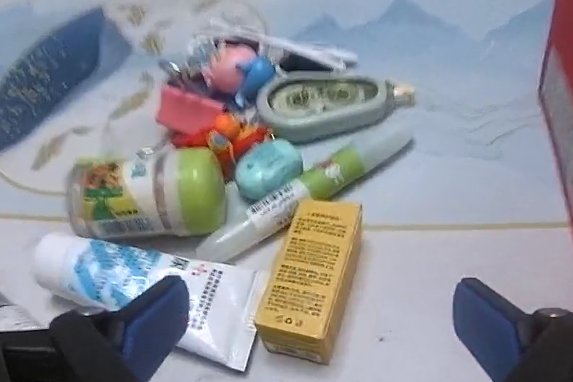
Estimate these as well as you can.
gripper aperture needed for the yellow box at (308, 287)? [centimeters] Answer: 3.5 cm
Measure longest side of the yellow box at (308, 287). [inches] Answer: 2.9 in
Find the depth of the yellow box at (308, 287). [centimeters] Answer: 22.7 cm
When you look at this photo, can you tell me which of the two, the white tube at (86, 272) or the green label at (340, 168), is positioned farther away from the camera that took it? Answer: the green label
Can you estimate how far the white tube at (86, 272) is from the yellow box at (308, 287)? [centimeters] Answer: 11.2 cm
